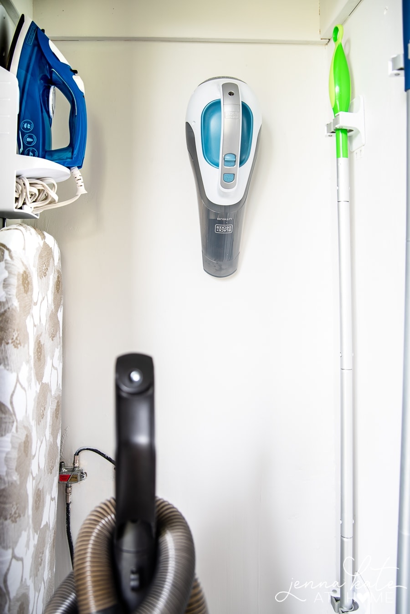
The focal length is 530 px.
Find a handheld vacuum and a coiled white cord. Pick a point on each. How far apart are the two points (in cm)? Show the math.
Handheld vacuum: at (222, 165), depth ≈ 104.4 cm
Coiled white cord: at (43, 192), depth ≈ 100.2 cm
Offset in the image plane ≈ 34.6 cm
Depth offset = 104.4 - 100.2 = 4.2 cm
Straight-line distance = √(offset in the image plane² + depth offset²) = √(34.6² + 4.2²) = 34.9 cm
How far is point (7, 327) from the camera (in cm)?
87.1
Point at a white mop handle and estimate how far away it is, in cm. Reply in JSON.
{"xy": [346, 385], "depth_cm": 107.6}
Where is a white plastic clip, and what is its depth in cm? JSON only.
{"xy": [350, 123], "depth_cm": 105.0}
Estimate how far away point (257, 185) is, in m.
1.208
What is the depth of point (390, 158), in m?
0.966
